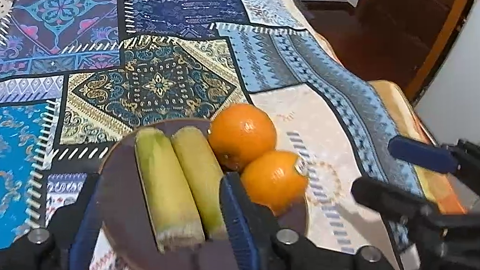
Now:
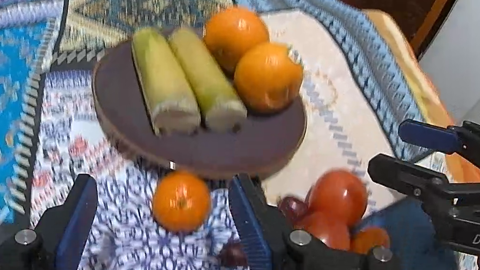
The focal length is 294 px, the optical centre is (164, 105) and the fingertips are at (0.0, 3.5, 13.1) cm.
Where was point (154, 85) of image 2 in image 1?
[159, 206]
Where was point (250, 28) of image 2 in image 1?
[257, 131]
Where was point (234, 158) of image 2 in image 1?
[234, 268]
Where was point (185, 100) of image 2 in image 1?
[190, 225]
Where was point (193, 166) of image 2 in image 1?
out of view
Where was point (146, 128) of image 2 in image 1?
[150, 245]
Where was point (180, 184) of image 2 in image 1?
out of view
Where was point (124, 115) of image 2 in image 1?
[129, 231]
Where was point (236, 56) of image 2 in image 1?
[242, 161]
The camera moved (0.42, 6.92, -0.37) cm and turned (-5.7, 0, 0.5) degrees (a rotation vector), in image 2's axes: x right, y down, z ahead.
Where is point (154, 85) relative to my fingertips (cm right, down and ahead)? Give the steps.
Match in image 1: (159, 206)
Lens distortion: small
With the camera's turn undone = (159, 206) rotated by (5.7, 0, -0.5) degrees = (160, 174)
Parallax in y = 174 − 85 = 89 px
Pixels from centre = 174 − 105 = 69 px
Depth = (focal length × move down − pixels from centre × move ahead) ÷ parallax = (294 × 6.92 − 69 × (-0.37)) ÷ 89 = (2034.48 − (-25.53)) ÷ 89 = 2060.01 ÷ 89 = 23.1 cm
Right of the camera = (x − centre x) × depth ÷ focal length = (154 − 164) × 23.1 ÷ 294 = -0.8 cm
Down from the camera = (y − centre y) × depth ÷ focal length = (85 − 105) × 23.1 ÷ 294 = -1.6 cm
From the fingertips = (right, down, depth) − fingertips = (-0.8, -1.6, 23.1) − (0.0, 3.5, 13.1) = (-0.8, -5.1, 10.0) cm
Would closing now pinch that exact spot? no
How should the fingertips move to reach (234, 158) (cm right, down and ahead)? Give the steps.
Match in image 1: (234, 268)
Lens distortion: too large to triangulate
Depth by eye ≈ 21.3 cm
Right of the camera = (x − centre x) × depth ÷ focal length = (234 − 164) × 21.3 ÷ 294 = 5.1 cm
Down from the camera = (y − centre y) × depth ÷ focal length = (158 − 105) × 21.3 ÷ 294 = 3.8 cm
From the fingertips = (right, down, depth) − fingertips = (5.1, 3.8, 21.3) − (0.0, 3.5, 13.1) = (5.1, 0.3, 8.2) cm
Would closing now pinch that exact spot? no
